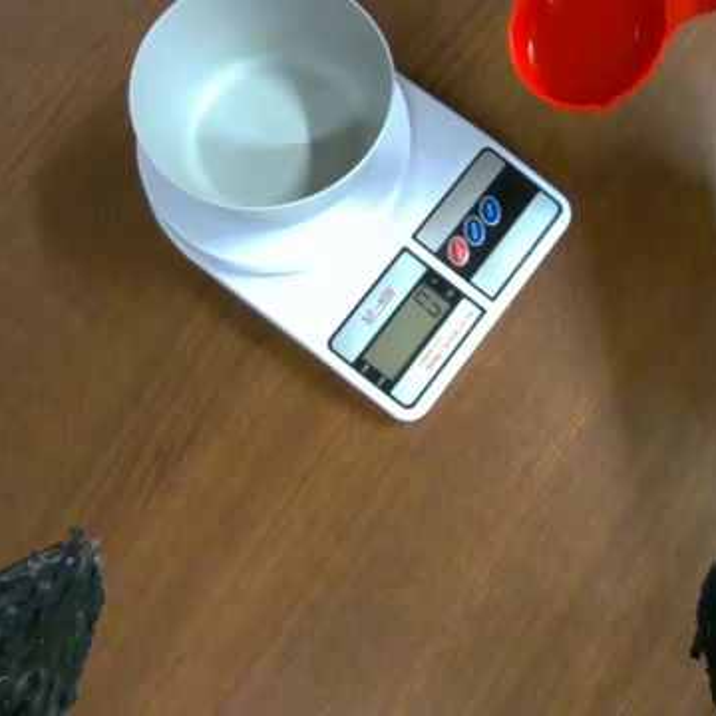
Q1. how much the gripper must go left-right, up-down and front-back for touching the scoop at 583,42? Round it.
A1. The scoop at 583,42 is 7 cm right, 7 cm up and 21 cm forward.

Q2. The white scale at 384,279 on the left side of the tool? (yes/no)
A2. Yes.

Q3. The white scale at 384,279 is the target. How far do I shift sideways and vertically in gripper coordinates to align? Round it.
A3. The in-plane displacement from the gripper axis to the white scale at 384,279 amounts to 1 cm left and 4 cm down.

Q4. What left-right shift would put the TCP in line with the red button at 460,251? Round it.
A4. Approximately 3 cm right.

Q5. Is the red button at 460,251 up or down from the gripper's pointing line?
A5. For pointing at the red button at 460,251, the required vertical shift in gripper coordinates is down.

